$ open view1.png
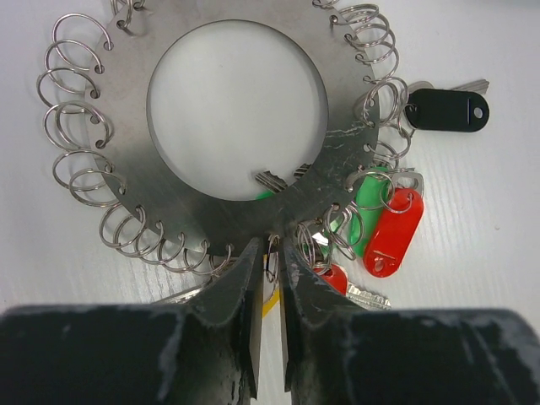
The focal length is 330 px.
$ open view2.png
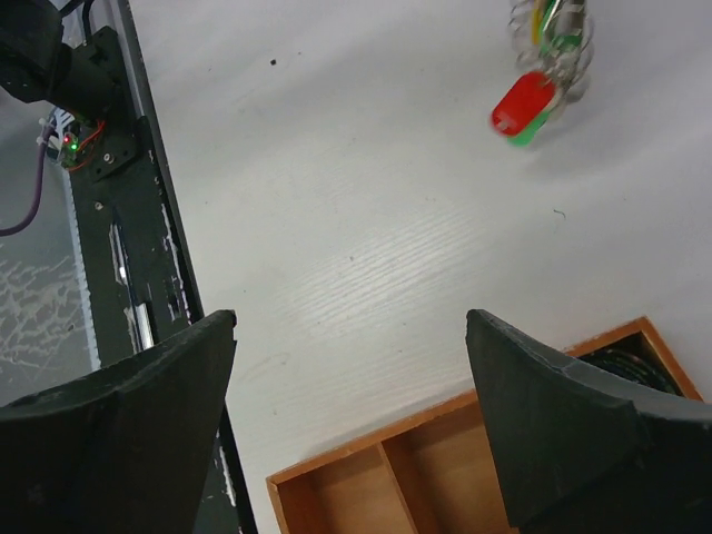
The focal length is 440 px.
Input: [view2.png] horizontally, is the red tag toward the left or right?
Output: Right
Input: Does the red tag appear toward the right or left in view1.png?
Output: Right
